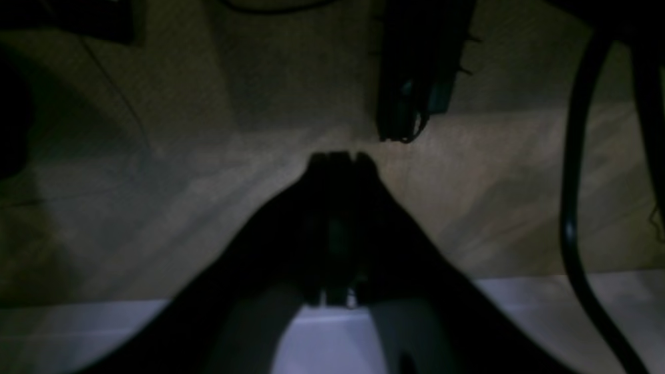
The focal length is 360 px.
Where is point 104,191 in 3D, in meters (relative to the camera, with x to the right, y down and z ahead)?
(-0.438, 0.009, 0.695)

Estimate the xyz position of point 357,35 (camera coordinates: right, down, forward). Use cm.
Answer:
(3.5, -21.1, 51.3)

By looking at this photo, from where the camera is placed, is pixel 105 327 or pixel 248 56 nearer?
pixel 248 56

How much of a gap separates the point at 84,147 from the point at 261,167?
301 millimetres

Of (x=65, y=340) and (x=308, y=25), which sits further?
(x=65, y=340)

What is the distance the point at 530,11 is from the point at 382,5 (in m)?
0.208

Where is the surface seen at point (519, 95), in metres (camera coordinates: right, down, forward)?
(0.307, -0.149, 0.597)

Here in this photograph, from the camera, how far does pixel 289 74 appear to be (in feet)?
1.789

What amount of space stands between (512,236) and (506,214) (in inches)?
3.49

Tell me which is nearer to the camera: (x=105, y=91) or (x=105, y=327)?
(x=105, y=91)

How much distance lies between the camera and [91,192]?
694mm

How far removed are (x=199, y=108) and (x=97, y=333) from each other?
2.253 ft

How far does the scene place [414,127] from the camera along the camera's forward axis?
61.5 centimetres

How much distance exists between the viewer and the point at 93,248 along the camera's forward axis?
0.816 m

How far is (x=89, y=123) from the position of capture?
1.929ft

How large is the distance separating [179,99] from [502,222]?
2.303 ft

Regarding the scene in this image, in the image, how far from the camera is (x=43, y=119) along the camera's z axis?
580mm

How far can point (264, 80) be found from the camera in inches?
21.66

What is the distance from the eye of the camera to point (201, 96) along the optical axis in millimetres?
562

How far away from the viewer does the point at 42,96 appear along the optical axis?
1.816 ft

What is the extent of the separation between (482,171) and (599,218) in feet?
1.145
